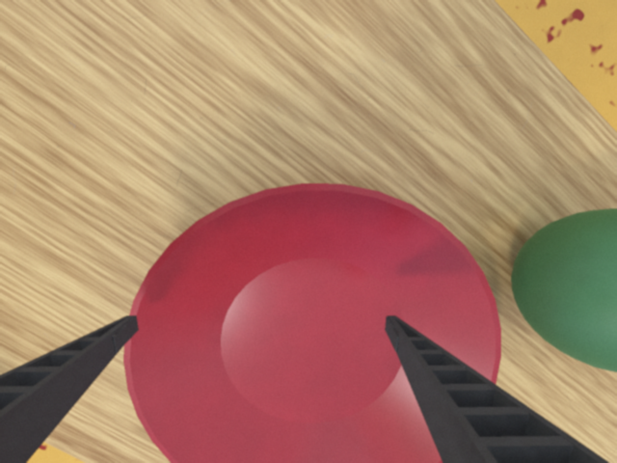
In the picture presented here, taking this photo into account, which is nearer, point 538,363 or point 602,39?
point 602,39

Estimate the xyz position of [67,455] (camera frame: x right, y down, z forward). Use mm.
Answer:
(-150, 139, 174)

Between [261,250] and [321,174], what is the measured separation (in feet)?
0.160

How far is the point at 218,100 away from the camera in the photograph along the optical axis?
5.24 inches

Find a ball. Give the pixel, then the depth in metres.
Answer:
(572, 285), 0.108 metres

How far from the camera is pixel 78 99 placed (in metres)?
0.131

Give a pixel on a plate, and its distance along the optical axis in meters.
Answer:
(302, 329), 0.157 meters

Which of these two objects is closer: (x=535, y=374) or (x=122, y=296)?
(x=122, y=296)

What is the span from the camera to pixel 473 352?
0.478 feet

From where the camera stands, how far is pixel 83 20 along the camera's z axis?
0.124m

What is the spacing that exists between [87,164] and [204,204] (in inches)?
2.30

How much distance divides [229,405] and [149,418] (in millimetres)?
41

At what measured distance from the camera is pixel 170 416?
14.7cm

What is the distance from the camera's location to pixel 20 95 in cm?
12.9

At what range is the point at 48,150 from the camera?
0.135 meters

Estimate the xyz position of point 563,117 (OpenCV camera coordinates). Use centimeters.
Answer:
(12.8, -5.7, 14.1)

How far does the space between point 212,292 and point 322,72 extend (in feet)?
0.396

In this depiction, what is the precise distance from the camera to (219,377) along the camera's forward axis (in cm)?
15.9

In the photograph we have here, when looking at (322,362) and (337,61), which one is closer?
(337,61)
